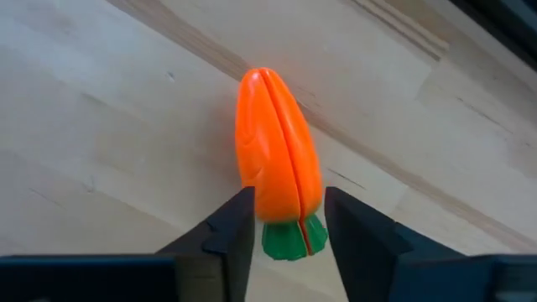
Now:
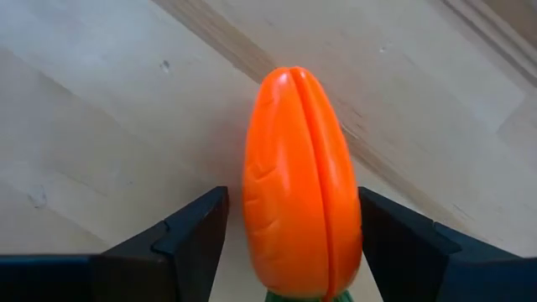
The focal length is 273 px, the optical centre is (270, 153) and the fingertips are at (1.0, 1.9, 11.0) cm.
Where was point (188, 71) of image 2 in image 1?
[186, 78]
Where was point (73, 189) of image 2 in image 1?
[114, 174]
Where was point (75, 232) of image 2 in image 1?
[118, 207]
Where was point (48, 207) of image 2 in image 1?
[97, 190]
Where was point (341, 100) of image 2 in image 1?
[300, 86]
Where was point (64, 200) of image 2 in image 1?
[108, 184]
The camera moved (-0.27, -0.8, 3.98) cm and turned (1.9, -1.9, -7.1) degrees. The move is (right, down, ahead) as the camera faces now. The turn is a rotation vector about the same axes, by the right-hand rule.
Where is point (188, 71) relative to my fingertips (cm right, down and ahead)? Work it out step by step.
In image 1: (186, 78)
Lens distortion: small
Corrected for the turn = (186, 78) rotated by (-1.9, 1.9, 7.1) degrees = (206, 79)
Parallax in x = 206 - 188 = 18 px
Pixels from centre = 206 - 270 = -64 px
Depth = (focal length * move right - pixels from centre * move ahead) / parallax = (273 * (-0.27) - (-64) * 3.98) / 18 = (-73.71 - (-254.72)) / 18 = 181.01 / 18 = 10.1 cm
Right of the camera = (x - centre x) * depth / focal length = (188 - 270) * 10.1 / 273 = -3.0 cm
Down from the camera = (y - centre y) * depth / focal length = (71 - 153) * 10.1 / 273 = -3.0 cm
From the fingertips = (right, down, depth) - fingertips = (-3.0, -3.0, 10.1) - (1.0, 1.9, 11.0) = (-4.0, -4.9, -0.9) cm
Is that point where the fingertips would close? no
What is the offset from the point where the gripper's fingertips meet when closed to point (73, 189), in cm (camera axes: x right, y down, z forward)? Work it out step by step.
In image 1: (114, 174)
Lens distortion: small
Corrected for the turn = (114, 174) rotated by (-1.9, 1.9, 7.1) degrees = (124, 164)
Parallax in x = 124 - 73 = 51 px
Pixels from centre = 124 - 270 = -146 px
Depth = (focal length * move right - pixels from centre * move ahead) / parallax = (273 * (-0.27) - (-146) * 3.98) / 51 = (-73.71 - (-581.08)) / 51 = 507.37 / 51 = 9.9 cm
Right of the camera = (x - centre x) * depth / focal length = (73 - 270) * 9.9 / 273 = -7.1 cm
Down from the camera = (y - centre y) * depth / focal length = (189 - 153) * 9.9 / 273 = 1.3 cm
From the fingertips = (right, down, depth) - fingertips = (-7.1, 1.3, 9.9) - (1.0, 1.9, 11.0) = (-8.1, -0.6, -1.1) cm
Is that point where the fingertips would close? no
